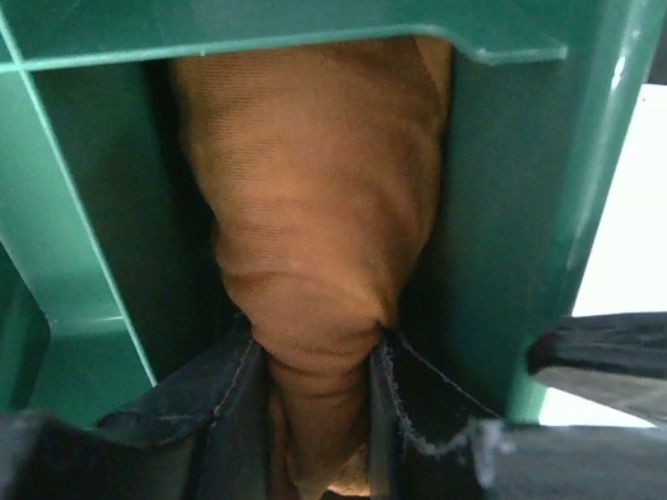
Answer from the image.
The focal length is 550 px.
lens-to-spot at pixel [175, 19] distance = 2.8 inches.
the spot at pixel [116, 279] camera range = 3.4 inches.
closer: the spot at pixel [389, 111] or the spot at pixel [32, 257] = The spot at pixel [389, 111].
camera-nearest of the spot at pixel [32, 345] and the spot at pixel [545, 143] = The spot at pixel [545, 143].
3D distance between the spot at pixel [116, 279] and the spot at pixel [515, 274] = 2.4 inches.
